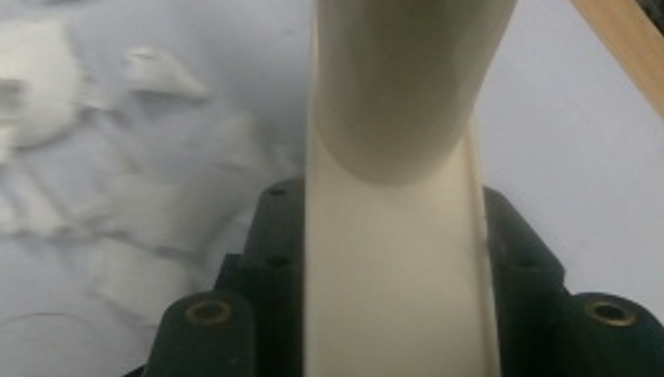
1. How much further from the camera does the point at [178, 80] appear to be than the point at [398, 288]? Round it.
Around 8cm
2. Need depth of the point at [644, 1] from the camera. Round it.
Around 139cm
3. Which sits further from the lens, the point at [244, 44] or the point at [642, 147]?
The point at [642, 147]
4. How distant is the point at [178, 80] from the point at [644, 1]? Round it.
Around 154cm
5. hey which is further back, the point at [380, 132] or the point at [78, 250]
The point at [78, 250]
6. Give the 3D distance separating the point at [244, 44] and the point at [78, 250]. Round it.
Around 8cm
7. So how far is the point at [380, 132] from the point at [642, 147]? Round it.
Around 21cm
